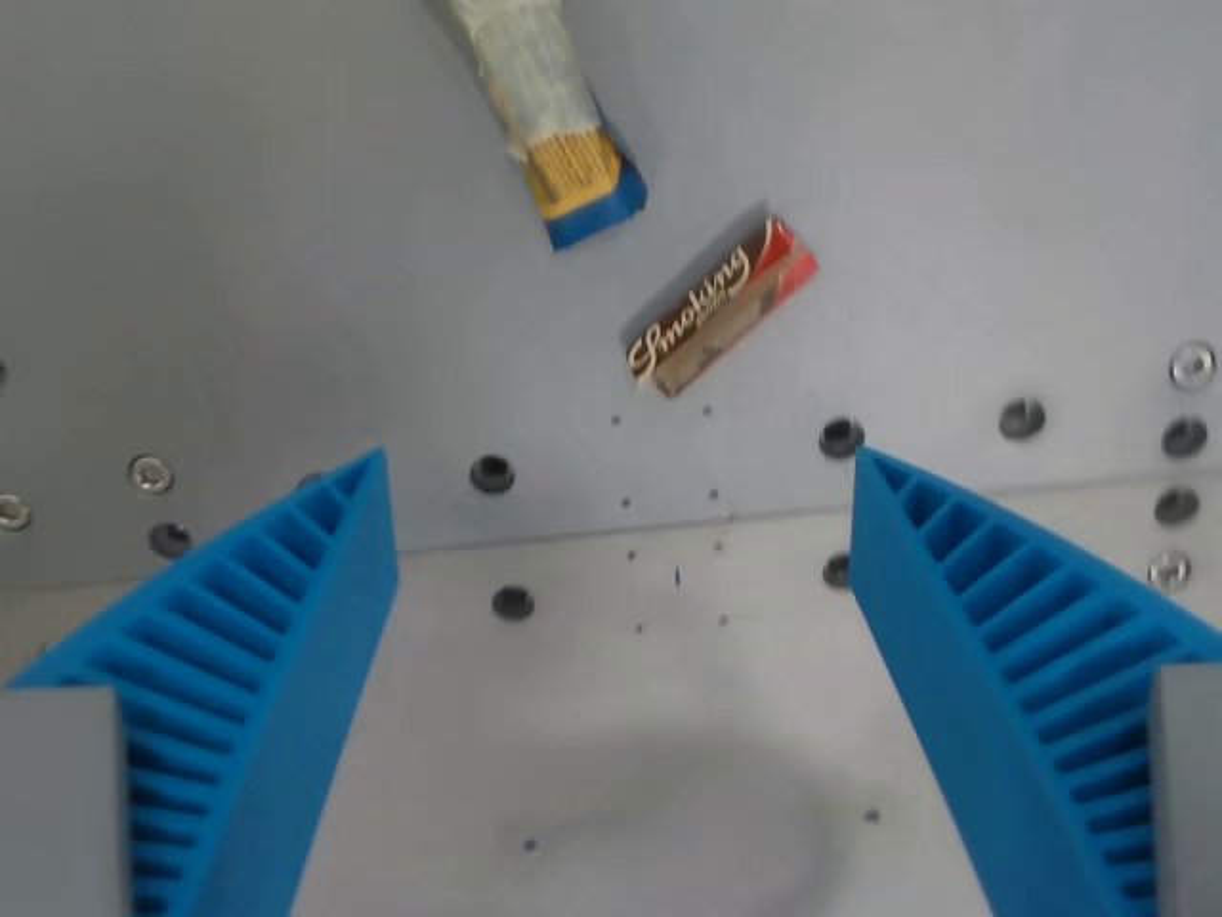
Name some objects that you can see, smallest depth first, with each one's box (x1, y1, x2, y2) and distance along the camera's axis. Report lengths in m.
1. yellow and blue packet: [447, 0, 647, 250], 0.390 m
2. brown rolling paper pack: [626, 216, 817, 397], 0.408 m

